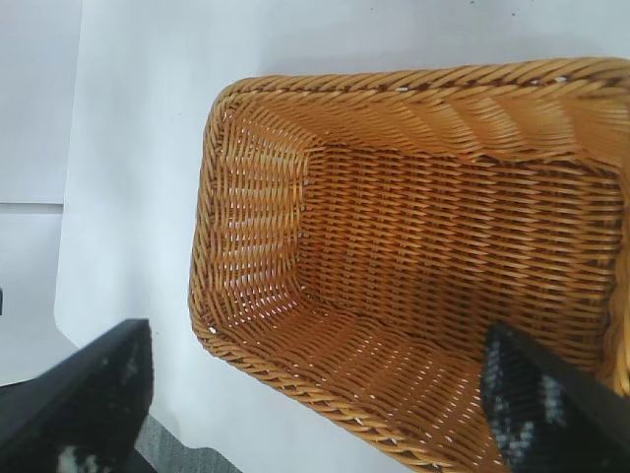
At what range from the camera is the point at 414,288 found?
333 mm

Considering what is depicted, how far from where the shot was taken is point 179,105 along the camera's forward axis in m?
0.52

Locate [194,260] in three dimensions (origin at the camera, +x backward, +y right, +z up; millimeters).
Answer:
(-355, -87, -25)

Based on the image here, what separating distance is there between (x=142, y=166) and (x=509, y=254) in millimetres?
416

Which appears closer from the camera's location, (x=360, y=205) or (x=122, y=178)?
(x=360, y=205)

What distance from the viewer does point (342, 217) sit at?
1.227 ft

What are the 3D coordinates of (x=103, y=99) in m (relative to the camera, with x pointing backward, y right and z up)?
(-0.626, -0.263, 0.155)

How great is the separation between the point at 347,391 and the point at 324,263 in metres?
0.12

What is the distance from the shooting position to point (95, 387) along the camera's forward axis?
0.304ft

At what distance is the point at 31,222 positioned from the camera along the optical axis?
2.201 ft

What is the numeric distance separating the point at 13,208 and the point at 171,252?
279mm

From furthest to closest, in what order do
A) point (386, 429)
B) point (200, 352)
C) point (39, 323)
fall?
1. point (39, 323)
2. point (200, 352)
3. point (386, 429)

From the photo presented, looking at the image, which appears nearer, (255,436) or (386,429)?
(386,429)

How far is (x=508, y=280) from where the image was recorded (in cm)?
29.4

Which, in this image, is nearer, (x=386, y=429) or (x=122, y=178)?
(x=386, y=429)

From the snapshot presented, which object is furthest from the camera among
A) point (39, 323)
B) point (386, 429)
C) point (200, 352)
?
point (39, 323)

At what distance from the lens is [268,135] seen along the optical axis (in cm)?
36.6

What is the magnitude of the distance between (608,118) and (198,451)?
0.44 meters

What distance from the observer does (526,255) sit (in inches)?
11.34

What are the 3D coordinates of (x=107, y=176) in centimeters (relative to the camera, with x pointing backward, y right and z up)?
(-61.3, -25.4, 5.9)

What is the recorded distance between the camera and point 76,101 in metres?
0.67

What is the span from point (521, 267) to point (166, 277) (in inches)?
14.27

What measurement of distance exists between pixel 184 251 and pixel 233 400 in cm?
15.3
